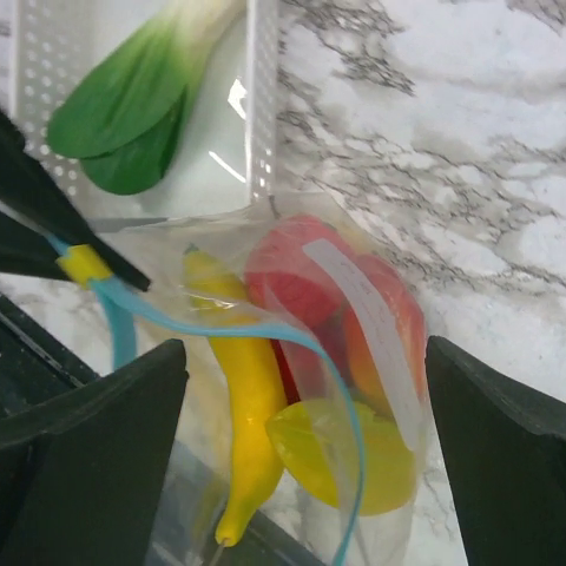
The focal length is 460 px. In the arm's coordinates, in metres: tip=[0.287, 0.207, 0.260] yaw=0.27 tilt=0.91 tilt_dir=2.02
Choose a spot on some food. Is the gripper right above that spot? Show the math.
Food: pixel (247, 360)
Where the gripper would land: (382, 313)
Error right in the image ≈ -0.071 m
Error up in the image ≈ -0.025 m
Image right, in the arm's axes = (cos(yaw), sin(yaw)) = (cos(0.27), sin(0.27)) = (0.964, 0.267)
Image up, in the arm's axes = (-sin(yaw), cos(yaw)) = (-0.267, 0.964)
Move = error right · image right + error up · image up = -0.071 · (0.964, 0.267) + (-0.025) · (-0.267, 0.964) = (-0.062, -0.043) m
New position = tip + move = (0.287, 0.207) + (-0.062, -0.043) = (0.225, 0.164) m
Length of the move = √((-0.062)² + (-0.043)²) = 0.075 m
Lined up (within 0.02 m)? 0.075 ≥ 0.02, so no
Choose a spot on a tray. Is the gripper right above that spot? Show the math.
Tray: pixel (60, 38)
Where the gripper would land: (382, 313)
Error right in the image ≈ -0.283 m
Error up in the image ≈ 0.249 m
Image right, in the arm's axes = (cos(yaw), sin(yaw)) = (cos(0.27), sin(0.27)) = (0.964, 0.267)
Image up, in the arm's axes = (-sin(yaw), cos(yaw)) = (-0.267, 0.964)
Move = error right · image right + error up · image up = -0.283 · (0.964, 0.267) + 0.249 · (-0.267, 0.964) = (-0.339, 0.164) m
New position = tip + move = (0.287, 0.207) + (-0.339, 0.164) = (-0.052, 0.371) m
Length of the move = √((-0.339)² + 0.164²) = 0.377 m
Lined up (within 0.02 m)? 0.377 ≥ 0.02, so no
